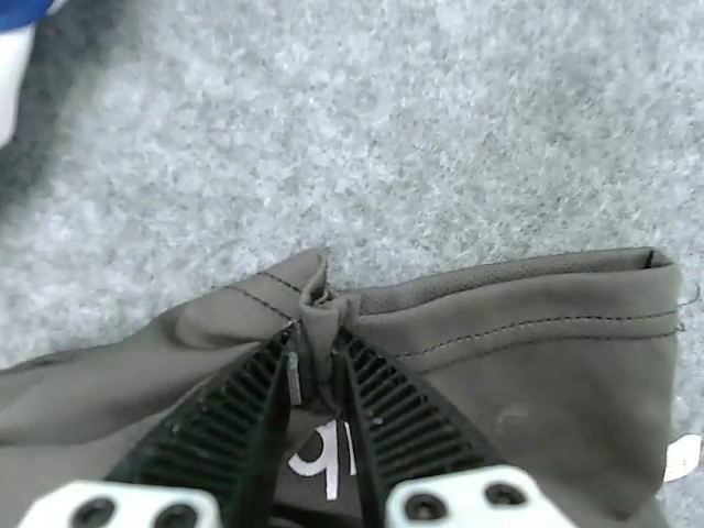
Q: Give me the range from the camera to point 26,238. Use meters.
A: Roughly 0.11 meters.
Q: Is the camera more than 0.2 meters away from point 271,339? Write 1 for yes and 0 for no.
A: 0
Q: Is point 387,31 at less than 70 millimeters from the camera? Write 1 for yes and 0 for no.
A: 0
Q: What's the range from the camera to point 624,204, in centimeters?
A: 14 centimeters, roughly.
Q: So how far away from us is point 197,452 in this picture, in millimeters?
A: Approximately 84 millimeters.
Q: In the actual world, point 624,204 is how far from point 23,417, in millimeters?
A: approx 165 millimeters
